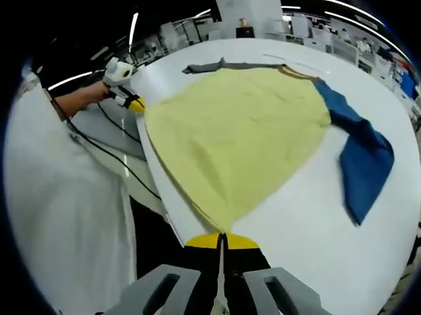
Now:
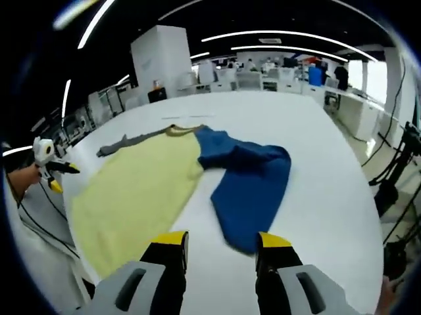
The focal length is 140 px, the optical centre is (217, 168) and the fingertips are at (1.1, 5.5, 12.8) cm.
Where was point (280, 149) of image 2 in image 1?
[386, 142]
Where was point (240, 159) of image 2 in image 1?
[365, 134]
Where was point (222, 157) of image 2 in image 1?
[350, 122]
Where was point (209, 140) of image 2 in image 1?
[330, 96]
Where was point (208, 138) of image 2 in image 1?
[328, 93]
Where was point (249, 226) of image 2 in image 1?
[364, 198]
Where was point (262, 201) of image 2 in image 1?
[373, 181]
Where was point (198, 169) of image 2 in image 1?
[327, 121]
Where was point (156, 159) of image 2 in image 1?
[275, 91]
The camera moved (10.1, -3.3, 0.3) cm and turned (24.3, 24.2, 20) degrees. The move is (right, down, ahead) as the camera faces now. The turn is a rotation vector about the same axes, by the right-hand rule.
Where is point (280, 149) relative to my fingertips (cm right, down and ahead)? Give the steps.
Same point in image 1: (386, 142)
Lens distortion: too large to triangulate
Estimated depth ≈ 23.1 cm
Right of the camera ≈ 11.3 cm
Down from the camera ≈ -3.5 cm
Offset = (right, down, depth) − fingertips = (11.3, -3.5, 23.1) − (1.1, 5.5, 12.8) = (10.2, -9.0, 10.3) cm
Would the fingertips close on that exact spot? no
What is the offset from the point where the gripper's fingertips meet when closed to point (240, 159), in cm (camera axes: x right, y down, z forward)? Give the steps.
Same point in image 1: (365, 134)
Lens distortion: too large to triangulate
Estimated depth ≈ 23.4 cm
Right of the camera = (x − centre x) × depth ÷ focal length = (240 − 217) × 23.4 ÷ 140 = 3.8 cm
Down from the camera = (y − centre y) × depth ÷ focal length = (159 − 168) × 23.4 ÷ 140 = -1.5 cm
Offset = (right, down, depth) − fingertips = (3.8, -1.5, 23.4) − (1.1, 5.5, 12.8) = (2.7, -7.0, 10.6) cm
Would the fingertips close on that exact spot? no
